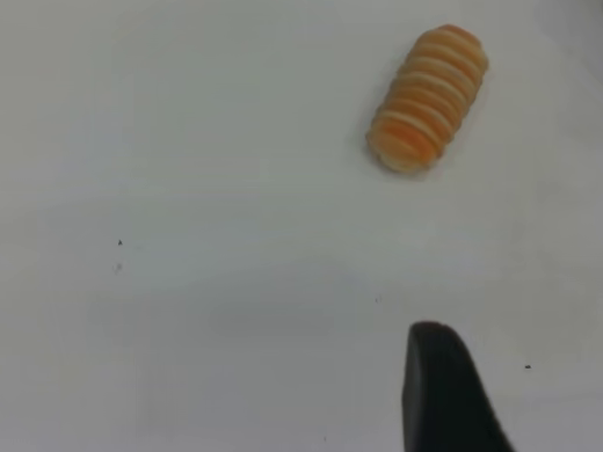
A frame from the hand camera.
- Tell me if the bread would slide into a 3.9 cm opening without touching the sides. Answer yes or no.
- No.
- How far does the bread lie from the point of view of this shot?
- 55.1 cm.
